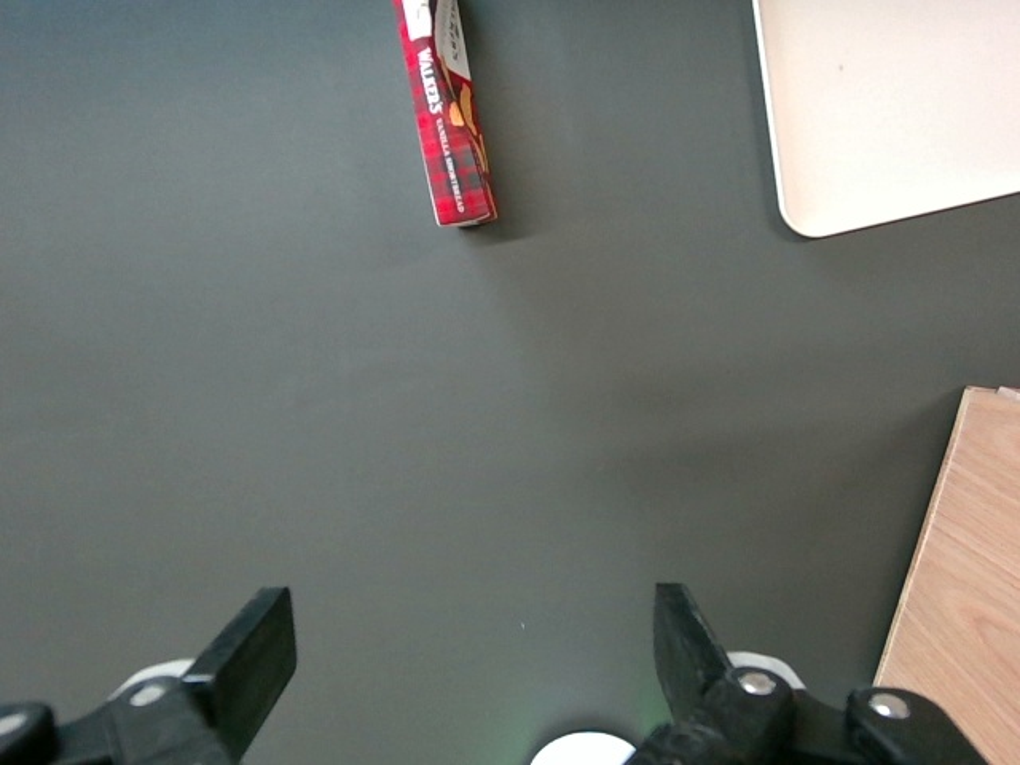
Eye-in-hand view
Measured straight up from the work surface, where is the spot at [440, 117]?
It's 8.2 cm up.

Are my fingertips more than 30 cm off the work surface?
Yes

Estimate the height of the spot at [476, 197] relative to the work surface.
Its height is 6.8 cm.

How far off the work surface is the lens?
It's 58.5 cm up.

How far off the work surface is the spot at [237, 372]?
Its height is 0.0 cm.

